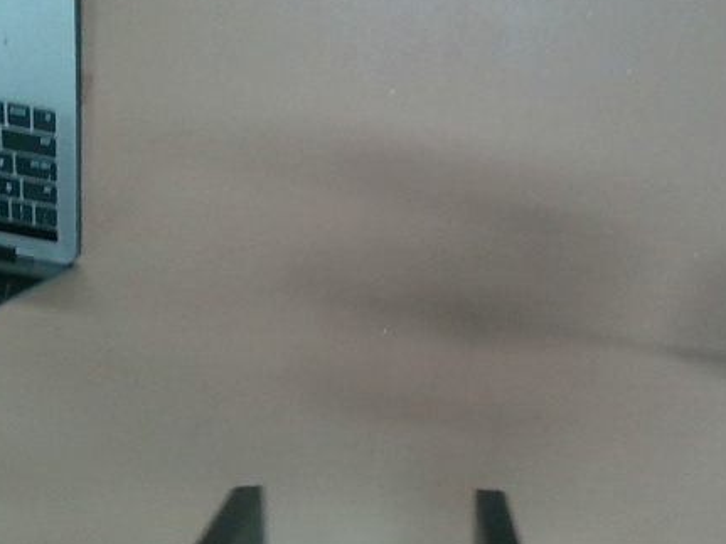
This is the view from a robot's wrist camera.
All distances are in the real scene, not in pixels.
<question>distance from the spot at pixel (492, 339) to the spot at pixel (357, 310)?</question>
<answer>Around 11.4cm.</answer>
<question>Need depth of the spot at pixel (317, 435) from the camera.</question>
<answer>I'd say 58.2cm.</answer>
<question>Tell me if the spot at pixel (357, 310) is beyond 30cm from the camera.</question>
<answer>yes</answer>
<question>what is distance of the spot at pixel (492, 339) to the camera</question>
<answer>The spot at pixel (492, 339) sits about 53.4cm away.</answer>
